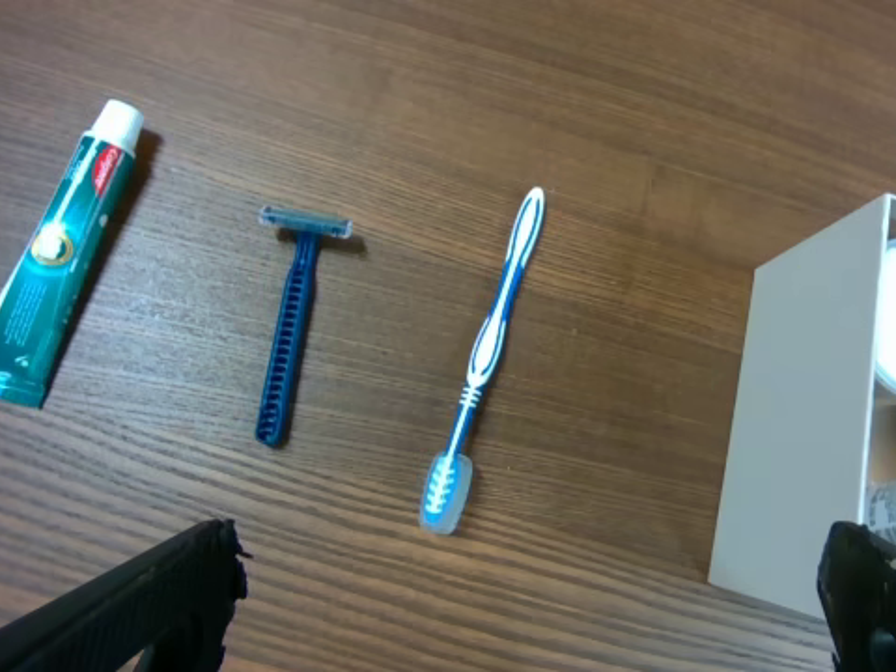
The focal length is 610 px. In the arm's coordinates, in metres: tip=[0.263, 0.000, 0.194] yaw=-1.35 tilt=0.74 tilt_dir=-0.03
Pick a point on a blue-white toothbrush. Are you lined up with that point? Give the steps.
Blue-white toothbrush: pixel (447, 486)
Where the gripper would land if lowered vertically: (439, 514)
Error right in the image ≈ 0.003 m
Error up in the image ≈ 0.013 m
Image right, in the arm's axes = (cos(yaw), sin(yaw)) = (cos(-1.35), sin(-1.35)) = (0.219, -0.976)
Image up, in the arm's axes = (-sin(yaw), cos(yaw)) = (0.976, 0.219)
Move = error right · image right + error up · image up = 0.003 · (0.219, -0.976) + 0.013 · (0.976, 0.219) = (0.013, 0.000) m
New position = tip + move = (0.263, 0.000) + (0.013, 0.000) = (0.276, 0.000) m
Distance to move = √(0.013² + 0.000²) = 0.013 m
Lined up (within 0.02 m)? 0.013 < 0.02, so yes
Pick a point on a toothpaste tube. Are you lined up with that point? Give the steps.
Toothpaste tube: pixel (6, 363)
Where the gripper would land if lowered vertically: (439, 514)
Error right in the image ≈ -0.187 m
Error up in the image ≈ 0.061 m
Image right, in the arm's axes = (cos(yaw), sin(yaw)) = (cos(-1.35), sin(-1.35)) = (0.219, -0.976)
Image up, in the arm's axes = (-sin(yaw), cos(yaw)) = (0.976, 0.219)
Move = error right · image right + error up · image up = -0.187 · (0.219, -0.976) + 0.061 · (0.976, 0.219) = (0.019, 0.196) m
New position = tip + move = (0.263, 0.000) + (0.019, 0.196) = (0.282, 0.196) m
Distance to move = √(0.019² + 0.196²) = 0.197 m
Lined up (within 0.02 m)? 0.197 ≥ 0.02, so no
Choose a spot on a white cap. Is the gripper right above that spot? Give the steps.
White cap: pixel (118, 122)
Where the gripper would land if lowered vertically: (439, 514)
Error right in the image ≈ -0.157 m
Error up in the image ≈ 0.176 m
Image right, in the arm's axes = (cos(yaw), sin(yaw)) = (cos(-1.35), sin(-1.35)) = (0.219, -0.976)
Image up, in the arm's axes = (-sin(yaw), cos(yaw)) = (0.976, 0.219)
Move = error right · image right + error up · image up = -0.157 · (0.219, -0.976) + 0.176 · (0.976, 0.219) = (0.137, 0.192) m
New position = tip + move = (0.263, 0.000) + (0.137, 0.192) = (0.400, 0.192) m
Distance to move = √(0.137² + 0.192²) = 0.236 m
Lined up (within 0.02 m)? 0.236 ≥ 0.02, so no
